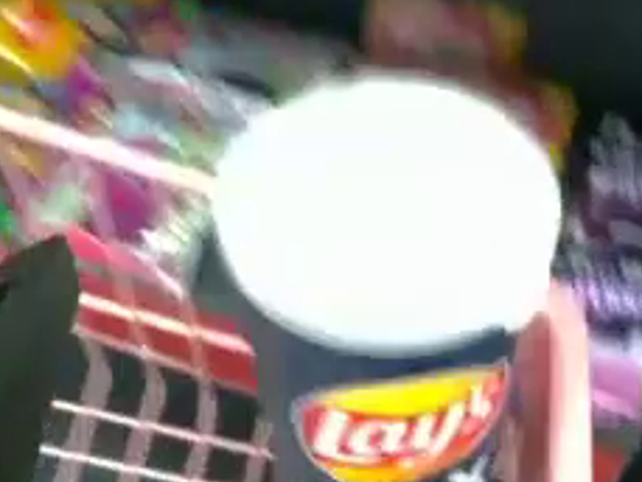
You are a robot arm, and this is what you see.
Input: How far does the spot at (63, 29) lie from the point of view of this shot? Round it. Tell me briefly.
Output: Depth: 63 centimetres.
Input: How far does the spot at (51, 46) lie from the point of view of this shot? Round it. Tell me briefly.
Output: Depth: 62 centimetres.
Input: How far does the spot at (553, 46) lie from the point of view of this shot? Round it. Tell me briefly.
Output: Depth: 65 centimetres.
Input: How far does the spot at (587, 79) lie from the point of view of this shot? Round it. Tell me briefly.
Output: Depth: 66 centimetres.
Input: How far does the spot at (273, 74) lie from the point of view of this shot? Round it. Tell me briefly.
Output: Depth: 64 centimetres.
